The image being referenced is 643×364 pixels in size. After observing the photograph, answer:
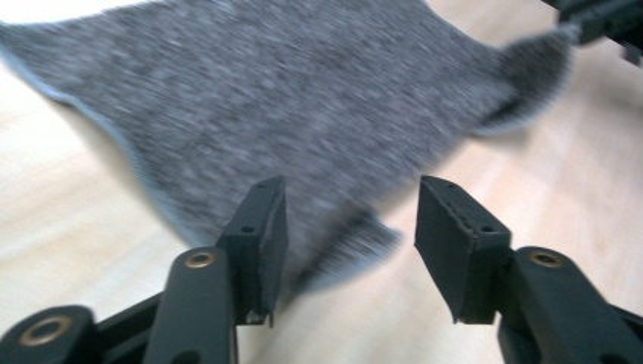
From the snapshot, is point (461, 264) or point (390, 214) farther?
point (390, 214)

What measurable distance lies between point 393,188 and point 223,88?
0.355ft

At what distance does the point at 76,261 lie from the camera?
0.12m

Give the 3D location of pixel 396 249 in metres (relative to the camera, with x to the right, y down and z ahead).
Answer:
(0.035, 0.032, 0.156)

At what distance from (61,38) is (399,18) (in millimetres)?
242

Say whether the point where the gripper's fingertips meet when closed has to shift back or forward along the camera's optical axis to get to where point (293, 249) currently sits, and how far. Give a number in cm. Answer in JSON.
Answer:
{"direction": "forward", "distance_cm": 2.6}

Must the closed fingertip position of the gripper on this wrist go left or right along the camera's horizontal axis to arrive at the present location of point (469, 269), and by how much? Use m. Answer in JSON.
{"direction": "right", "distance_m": 0.022}

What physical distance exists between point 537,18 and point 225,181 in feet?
1.32

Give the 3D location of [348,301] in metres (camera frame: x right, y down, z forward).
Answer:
(0.011, 0.049, 0.137)

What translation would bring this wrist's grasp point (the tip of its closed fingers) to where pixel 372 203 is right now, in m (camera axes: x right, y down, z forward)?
(0.015, 0.003, 0.049)

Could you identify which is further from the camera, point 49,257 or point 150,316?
point 49,257

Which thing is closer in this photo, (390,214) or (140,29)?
(390,214)

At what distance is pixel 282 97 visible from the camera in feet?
0.62

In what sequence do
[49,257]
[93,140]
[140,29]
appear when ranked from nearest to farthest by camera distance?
[49,257]
[93,140]
[140,29]

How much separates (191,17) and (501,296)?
23.3 centimetres

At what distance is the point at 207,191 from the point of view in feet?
0.49

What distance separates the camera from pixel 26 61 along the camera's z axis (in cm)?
16.6

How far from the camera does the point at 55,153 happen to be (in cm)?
14.2

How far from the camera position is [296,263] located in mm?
139

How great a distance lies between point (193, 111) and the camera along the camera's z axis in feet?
0.56

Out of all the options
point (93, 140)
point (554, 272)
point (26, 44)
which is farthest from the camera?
point (26, 44)

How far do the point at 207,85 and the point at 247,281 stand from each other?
0.466 ft

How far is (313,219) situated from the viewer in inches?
5.91

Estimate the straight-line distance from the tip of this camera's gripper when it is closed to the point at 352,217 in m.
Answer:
0.04

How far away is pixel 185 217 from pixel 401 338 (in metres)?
0.10

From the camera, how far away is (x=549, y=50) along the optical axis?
8.77 inches

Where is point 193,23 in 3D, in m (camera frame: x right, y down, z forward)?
(-0.083, -0.103, 0.212)
